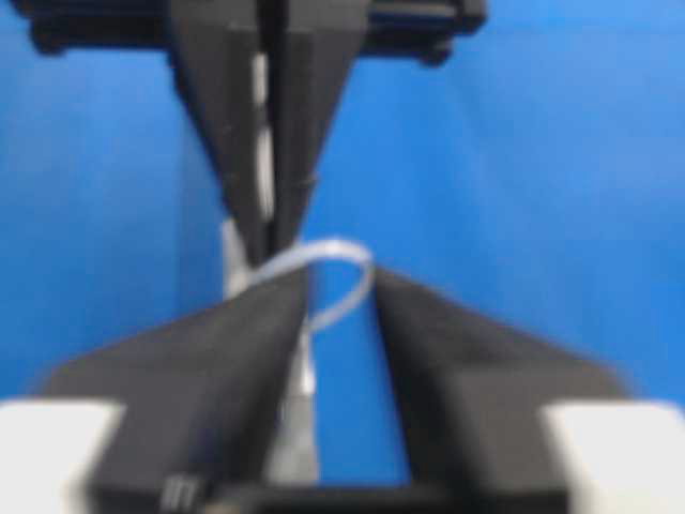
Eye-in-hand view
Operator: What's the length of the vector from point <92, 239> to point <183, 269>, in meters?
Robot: 0.042
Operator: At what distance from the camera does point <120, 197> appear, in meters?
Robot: 0.300
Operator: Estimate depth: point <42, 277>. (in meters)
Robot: 0.272
